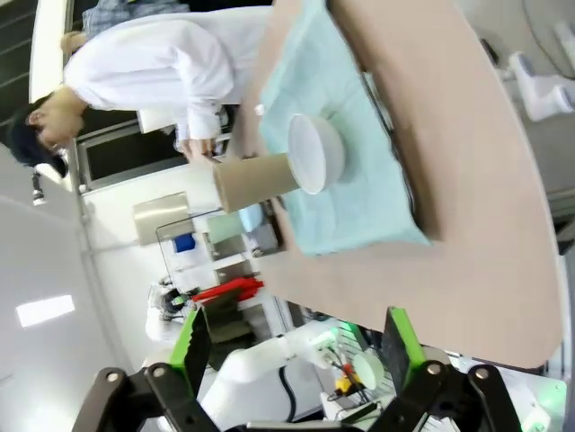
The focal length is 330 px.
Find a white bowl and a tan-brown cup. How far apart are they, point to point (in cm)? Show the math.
White bowl: at (308, 166), depth: about 48.2 cm
Tan-brown cup: at (246, 182), depth: about 51.5 cm
Difference across the image: about 9.9 cm
Depth difference = 51.5 - 48.2 = 3.3 cm
Straight-line distance = sqrt(difference across the image^2 + depth difference^2) = sqrt(9.9^2 + 3.3^2) = 10.4 cm
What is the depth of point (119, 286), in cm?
423.1
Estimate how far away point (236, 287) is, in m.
4.50
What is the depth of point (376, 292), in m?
0.49
